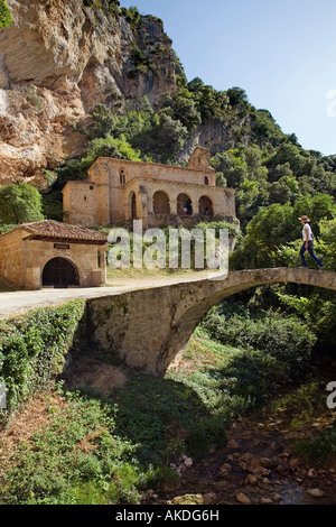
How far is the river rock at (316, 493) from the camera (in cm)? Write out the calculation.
Edges: (307, 493), (324, 493)
True size ~ 32.9 cm
Apparent size = 324 - 307 = 17 px
Focal length ~ 330 px
Distance = focal length * true size / apparent size = 330 * 32.9 / 17 = 638.6 cm
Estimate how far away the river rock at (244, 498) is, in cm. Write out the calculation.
Edges: (236, 494), (250, 504)
True size ~ 31.8 cm
Apparent size = sqrt((250 - 236)**2 + (504 - 494)**2) = 17 px
Distance = focal length * true size / apparent size = 330 * 31.8 / 17 = 617.3 cm
